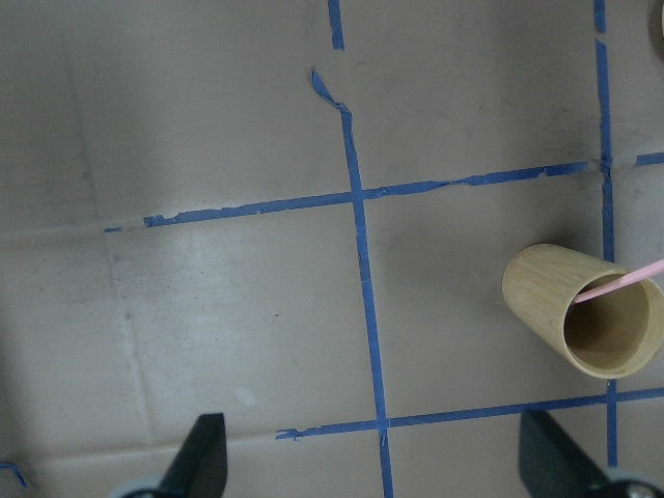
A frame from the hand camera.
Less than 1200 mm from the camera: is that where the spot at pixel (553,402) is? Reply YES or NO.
YES.
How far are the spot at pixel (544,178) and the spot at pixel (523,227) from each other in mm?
50 mm or so.
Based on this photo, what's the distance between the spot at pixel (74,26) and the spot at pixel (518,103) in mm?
They're about 417 mm apart.
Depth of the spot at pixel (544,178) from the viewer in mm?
The spot at pixel (544,178) sits about 458 mm away.
